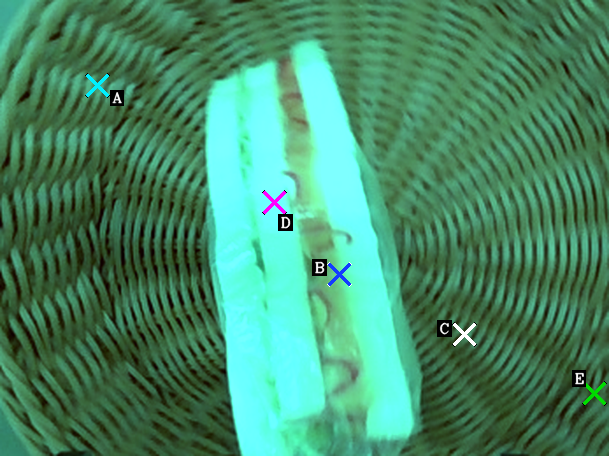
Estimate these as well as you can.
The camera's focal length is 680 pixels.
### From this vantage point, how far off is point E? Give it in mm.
Approx. 277 mm.

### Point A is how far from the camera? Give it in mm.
Approx. 265 mm.

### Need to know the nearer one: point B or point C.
Point B.

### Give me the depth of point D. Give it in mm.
Approx. 213 mm.

